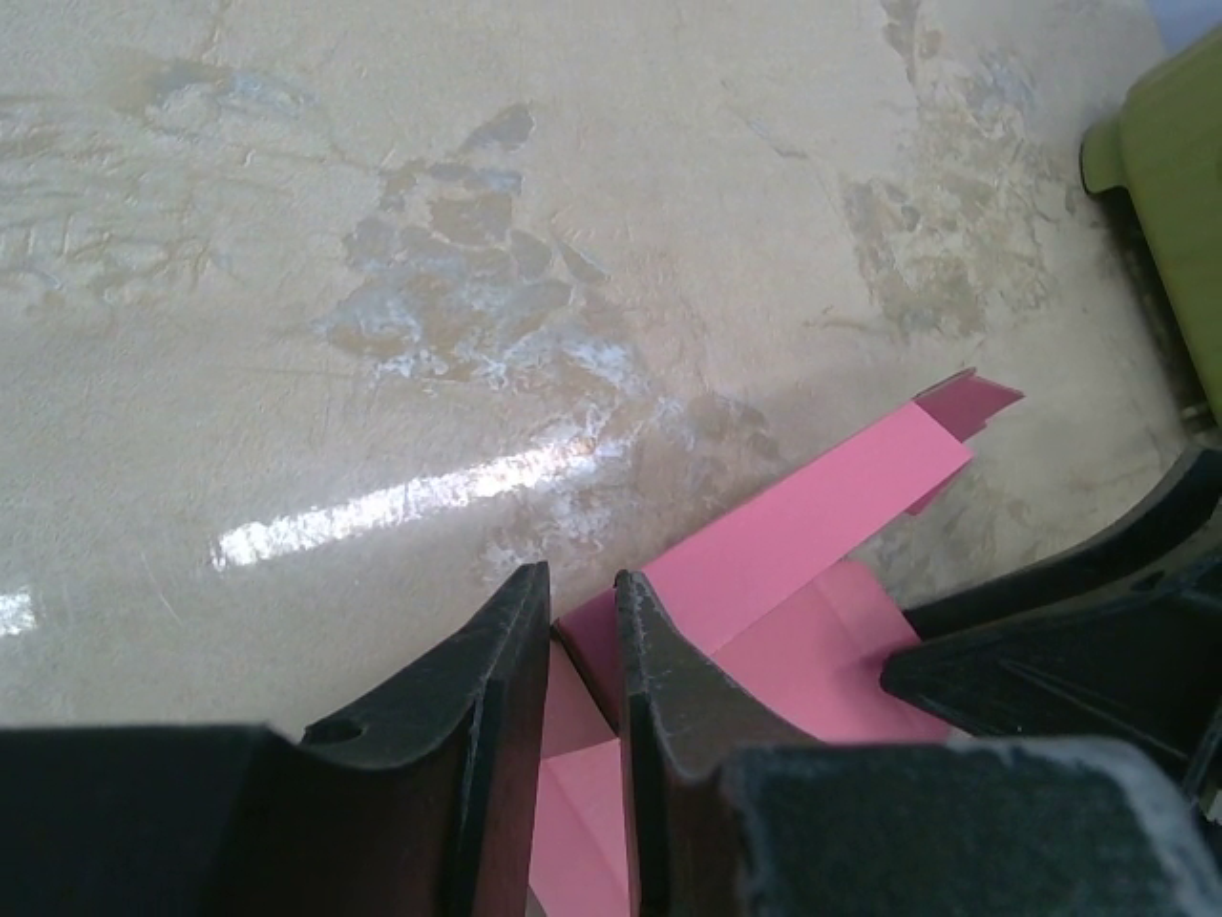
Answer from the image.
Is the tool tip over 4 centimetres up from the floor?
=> yep
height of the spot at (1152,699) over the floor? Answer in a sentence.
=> Its height is 9.2 centimetres.
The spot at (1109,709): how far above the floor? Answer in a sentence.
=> It's 8.3 centimetres up.
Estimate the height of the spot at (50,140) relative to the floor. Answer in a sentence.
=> Its height is 0.0 centimetres.
